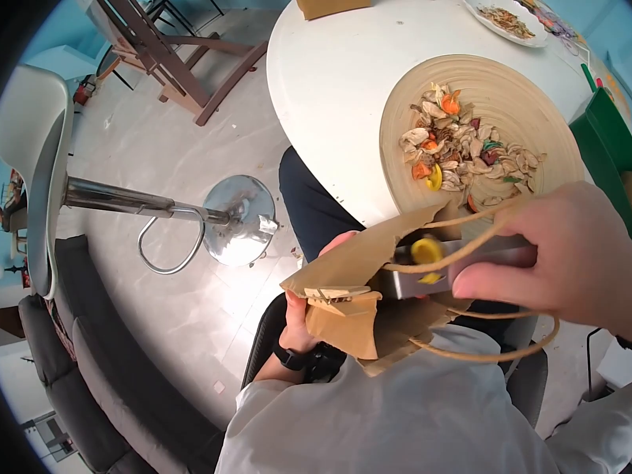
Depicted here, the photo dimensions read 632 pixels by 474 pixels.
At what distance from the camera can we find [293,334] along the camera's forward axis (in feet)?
0.934

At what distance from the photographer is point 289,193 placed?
15.05 inches

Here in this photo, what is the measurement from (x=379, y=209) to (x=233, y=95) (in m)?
1.091

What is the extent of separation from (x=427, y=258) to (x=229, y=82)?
1255 millimetres

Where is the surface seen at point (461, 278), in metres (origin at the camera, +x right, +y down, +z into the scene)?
(0.078, 0.023, 0.113)

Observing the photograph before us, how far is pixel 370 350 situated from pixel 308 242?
28.6 cm

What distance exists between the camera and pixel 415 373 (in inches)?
11.05

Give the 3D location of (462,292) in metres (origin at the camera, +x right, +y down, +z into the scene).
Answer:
(0.079, 0.030, 0.112)

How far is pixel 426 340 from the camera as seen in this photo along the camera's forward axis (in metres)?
0.136

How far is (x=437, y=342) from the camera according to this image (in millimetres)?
307

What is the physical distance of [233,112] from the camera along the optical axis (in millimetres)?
1002

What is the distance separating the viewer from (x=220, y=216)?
919mm

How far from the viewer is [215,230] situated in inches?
37.46

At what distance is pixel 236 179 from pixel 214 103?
42.5 cm

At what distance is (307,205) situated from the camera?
36.2 cm

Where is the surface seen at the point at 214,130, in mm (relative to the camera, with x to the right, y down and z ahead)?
(-501, -510, 1018)
